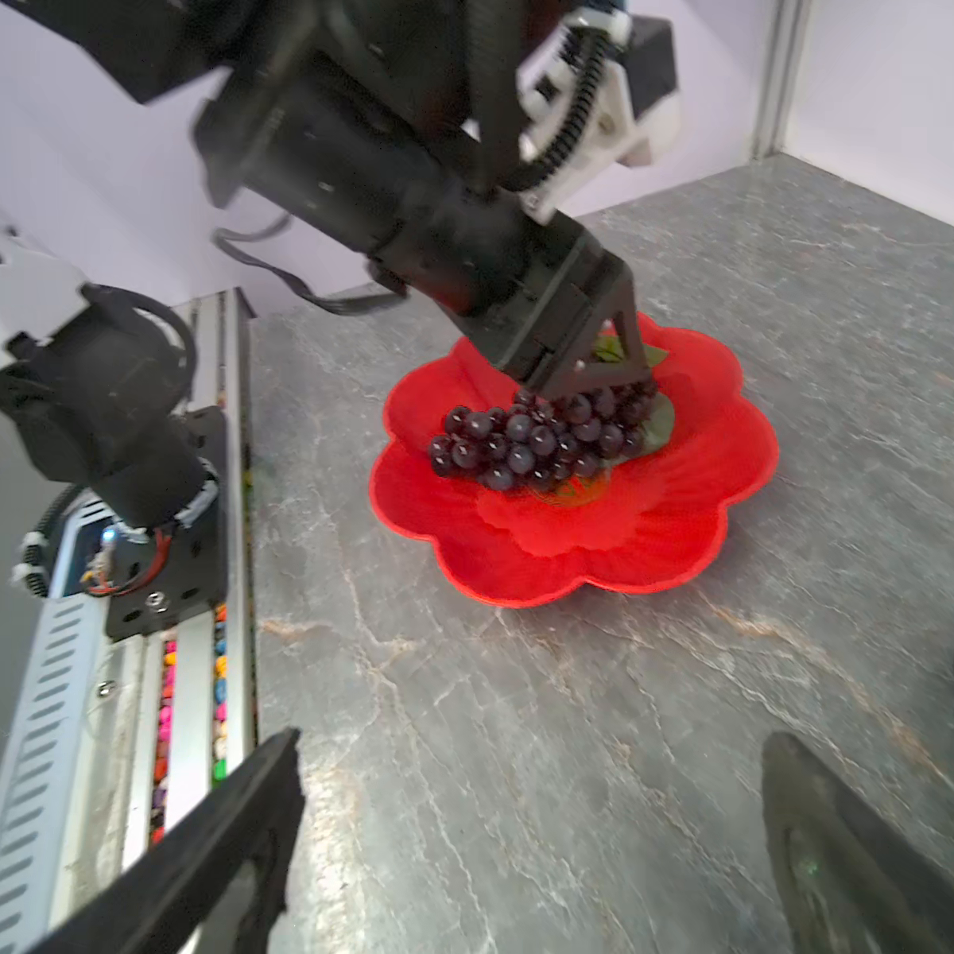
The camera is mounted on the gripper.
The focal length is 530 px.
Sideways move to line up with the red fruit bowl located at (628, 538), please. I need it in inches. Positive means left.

-2.6

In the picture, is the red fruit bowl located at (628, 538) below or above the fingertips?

above

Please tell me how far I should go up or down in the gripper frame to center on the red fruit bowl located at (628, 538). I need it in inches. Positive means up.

-4.2

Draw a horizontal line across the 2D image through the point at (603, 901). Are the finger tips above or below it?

above

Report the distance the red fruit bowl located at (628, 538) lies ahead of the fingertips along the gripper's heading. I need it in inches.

8.5

